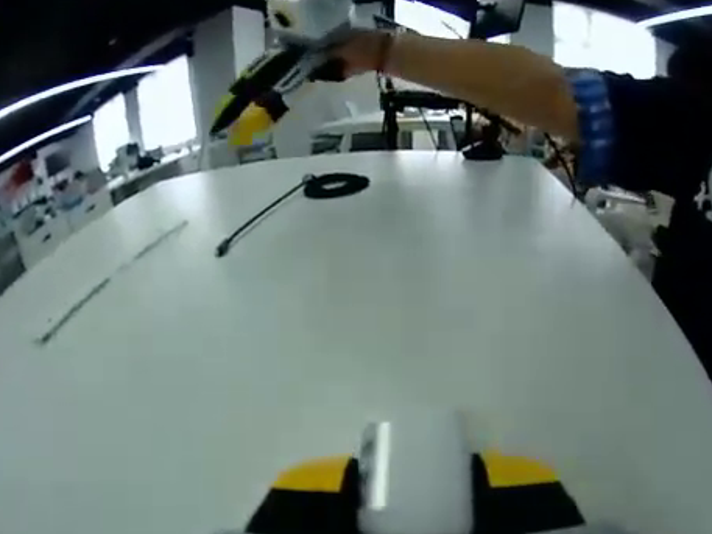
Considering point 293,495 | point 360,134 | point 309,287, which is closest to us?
point 293,495

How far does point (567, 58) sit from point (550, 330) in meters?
5.134

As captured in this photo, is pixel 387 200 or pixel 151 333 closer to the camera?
pixel 151 333

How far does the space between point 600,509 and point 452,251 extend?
224mm

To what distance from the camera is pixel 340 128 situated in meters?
2.187

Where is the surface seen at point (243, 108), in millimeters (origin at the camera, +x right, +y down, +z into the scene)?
(-123, -169, 306)

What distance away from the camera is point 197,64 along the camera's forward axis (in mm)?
3580

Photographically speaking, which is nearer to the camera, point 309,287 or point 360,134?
point 309,287

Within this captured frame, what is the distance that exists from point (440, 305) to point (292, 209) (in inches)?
11.10

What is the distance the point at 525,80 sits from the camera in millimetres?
254

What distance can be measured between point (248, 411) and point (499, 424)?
0.121m

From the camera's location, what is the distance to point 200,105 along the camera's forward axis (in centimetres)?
387.4

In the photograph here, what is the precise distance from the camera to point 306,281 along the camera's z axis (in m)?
0.254

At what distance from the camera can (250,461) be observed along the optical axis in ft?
0.399

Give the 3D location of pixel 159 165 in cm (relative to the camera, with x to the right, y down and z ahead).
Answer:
(-176.4, -93.1, 244.3)

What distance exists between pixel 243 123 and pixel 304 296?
0.187 meters

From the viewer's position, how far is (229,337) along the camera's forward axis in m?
0.203

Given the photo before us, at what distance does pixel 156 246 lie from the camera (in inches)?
15.69

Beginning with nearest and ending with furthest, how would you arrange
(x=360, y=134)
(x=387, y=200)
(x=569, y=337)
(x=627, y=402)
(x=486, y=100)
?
(x=627, y=402)
(x=569, y=337)
(x=486, y=100)
(x=387, y=200)
(x=360, y=134)

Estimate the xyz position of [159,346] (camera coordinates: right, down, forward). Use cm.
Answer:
(-14.5, 5.1, 20.3)

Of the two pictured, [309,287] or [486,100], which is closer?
[309,287]

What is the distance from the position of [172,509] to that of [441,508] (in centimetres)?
11.8

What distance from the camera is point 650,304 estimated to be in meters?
0.171
